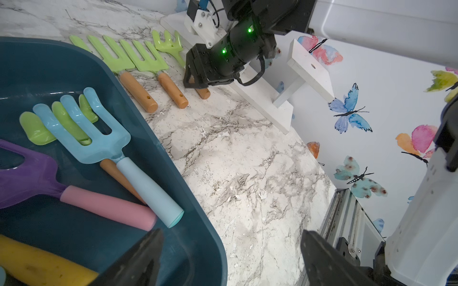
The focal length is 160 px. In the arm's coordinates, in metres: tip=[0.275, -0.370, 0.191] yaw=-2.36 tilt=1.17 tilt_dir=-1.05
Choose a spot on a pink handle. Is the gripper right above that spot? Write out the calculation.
Pink handle: at (134, 215)
Spot straight below the gripper: (164, 254)
Error right in the picture ≈ -0.050 m
Error up in the picture ≈ 0.037 m
Picture right, in the arm's axes = (cos(yaw), sin(yaw)) = (cos(-2.36), sin(-2.36)) = (-0.710, -0.704)
Picture up, in the arm's axes = (-sin(yaw), cos(yaw)) = (0.704, -0.710)
Move = error right * picture right + error up * picture up = -0.050 * (-0.710, -0.704) + 0.037 * (0.704, -0.710) = (0.062, 0.009) m
Goal = tip + move = (0.275, -0.370) + (0.062, 0.009) = (0.337, -0.361) m
Length of the move = sqrt(0.062^2 + 0.009^2) = 0.063 m
Lined up (within 0.02 m)? 0.063 >= 0.02, so no
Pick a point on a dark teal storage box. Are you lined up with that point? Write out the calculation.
Dark teal storage box: at (46, 68)
Spot straight below the gripper: (164, 254)
Error right in the picture ≈ -0.197 m
Error up in the picture ≈ 0.178 m
Picture right, in the arm's axes = (cos(yaw), sin(yaw)) = (cos(-2.36), sin(-2.36)) = (-0.710, -0.704)
Picture up, in the arm's axes = (-sin(yaw), cos(yaw)) = (0.704, -0.710)
Move = error right * picture right + error up * picture up = -0.197 * (-0.710, -0.704) + 0.178 * (0.704, -0.710) = (0.265, 0.012) m
Goal = tip + move = (0.275, -0.370) + (0.265, 0.012) = (0.540, -0.358) m
Length of the move = sqrt(0.265^2 + 0.012^2) = 0.265 m
Lined up (within 0.02 m)? 0.265 >= 0.02, so no
